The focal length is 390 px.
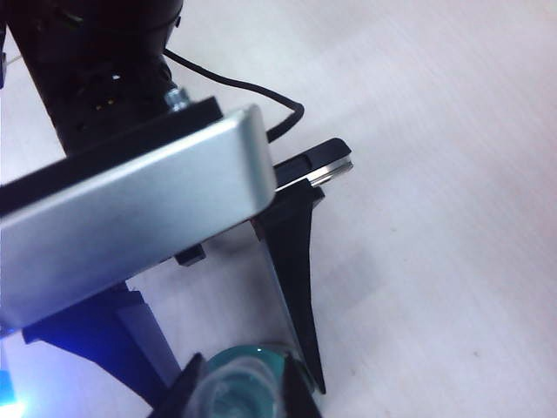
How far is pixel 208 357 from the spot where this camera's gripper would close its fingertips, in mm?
138

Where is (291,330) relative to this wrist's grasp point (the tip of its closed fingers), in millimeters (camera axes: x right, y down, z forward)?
(12, 13, 66)

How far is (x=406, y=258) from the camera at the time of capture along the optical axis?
0.22 meters

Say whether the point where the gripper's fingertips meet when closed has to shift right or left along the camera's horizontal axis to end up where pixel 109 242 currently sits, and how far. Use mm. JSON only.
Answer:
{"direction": "left", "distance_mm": 23}

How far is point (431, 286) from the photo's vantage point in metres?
0.21

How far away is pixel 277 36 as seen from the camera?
27.8 centimetres

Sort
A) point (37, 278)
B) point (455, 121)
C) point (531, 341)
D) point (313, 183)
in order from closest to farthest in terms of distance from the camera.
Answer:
point (37, 278) → point (313, 183) → point (531, 341) → point (455, 121)

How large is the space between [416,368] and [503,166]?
12.2 centimetres

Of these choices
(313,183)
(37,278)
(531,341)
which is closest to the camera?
(37,278)

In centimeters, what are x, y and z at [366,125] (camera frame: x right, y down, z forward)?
(5.2, -5.1, 24.7)

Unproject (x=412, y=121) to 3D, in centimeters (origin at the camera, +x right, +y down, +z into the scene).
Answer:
(7.9, -5.3, 24.2)

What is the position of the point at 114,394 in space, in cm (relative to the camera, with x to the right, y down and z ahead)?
(-9.5, 10.5, 22.3)

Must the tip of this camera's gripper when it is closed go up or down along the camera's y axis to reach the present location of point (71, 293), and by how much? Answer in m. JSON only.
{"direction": "up", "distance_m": 0.021}

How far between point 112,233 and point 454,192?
0.656 ft

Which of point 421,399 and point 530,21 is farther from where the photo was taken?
point 530,21

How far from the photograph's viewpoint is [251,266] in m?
0.23

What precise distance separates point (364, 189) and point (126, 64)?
142 mm

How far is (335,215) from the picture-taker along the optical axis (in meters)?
0.23

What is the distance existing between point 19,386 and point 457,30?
1.139 ft

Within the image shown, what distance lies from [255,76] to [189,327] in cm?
16.8

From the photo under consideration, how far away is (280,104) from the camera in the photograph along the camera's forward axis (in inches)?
10.24

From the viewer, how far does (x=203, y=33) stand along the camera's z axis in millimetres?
289

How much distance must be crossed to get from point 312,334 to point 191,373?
8.2 centimetres

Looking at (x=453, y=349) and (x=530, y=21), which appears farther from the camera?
(x=530, y=21)

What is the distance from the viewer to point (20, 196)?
69mm

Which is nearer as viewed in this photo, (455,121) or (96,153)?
(96,153)

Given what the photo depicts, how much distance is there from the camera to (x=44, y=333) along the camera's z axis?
0.420ft
